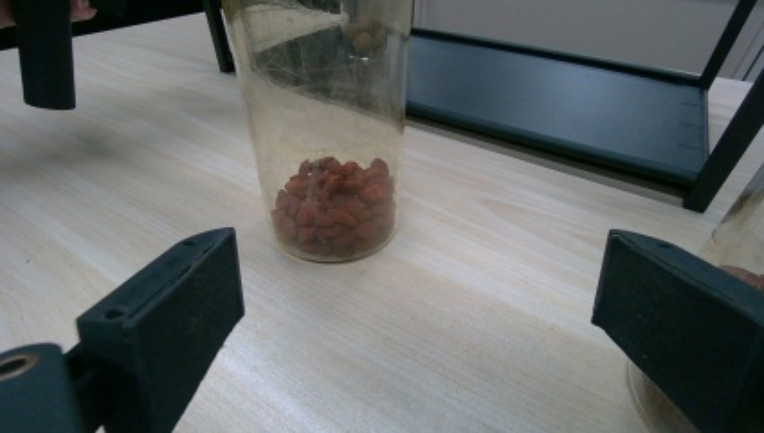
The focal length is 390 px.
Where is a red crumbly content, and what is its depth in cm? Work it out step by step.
Pixel: (332, 215)
Edge pixels: (276, 207), (395, 207)
Size in pixels = 395 - 276 = 119 px
Real size ≈ 5.2 cm
Distance = focal length * real size / size in pixels = 390 * 5.2 / 119 = 17.0 cm
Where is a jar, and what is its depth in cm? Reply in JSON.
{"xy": [319, 49], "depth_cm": 12.7}
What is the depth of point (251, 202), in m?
0.213
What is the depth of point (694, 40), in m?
1.264
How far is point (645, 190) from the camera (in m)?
0.229
